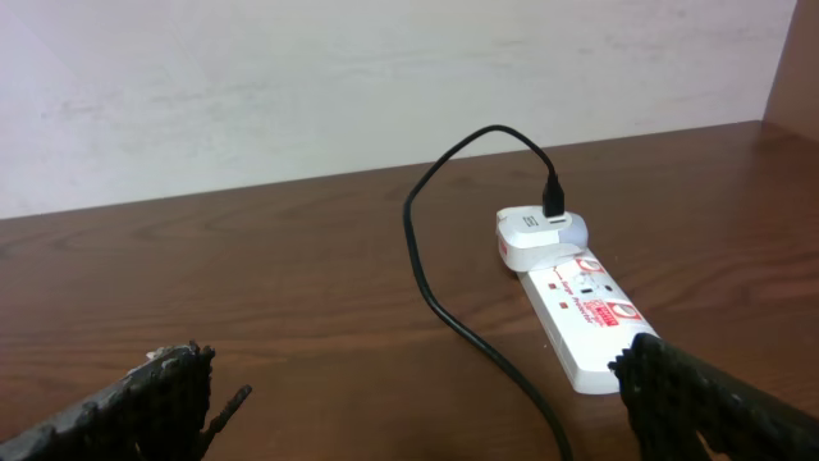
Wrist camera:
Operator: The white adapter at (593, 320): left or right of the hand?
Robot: Pretty sure it's right.
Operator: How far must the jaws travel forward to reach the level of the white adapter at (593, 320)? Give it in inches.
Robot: 6.5 inches more.
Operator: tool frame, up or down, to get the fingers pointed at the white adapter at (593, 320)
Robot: You'd move down.
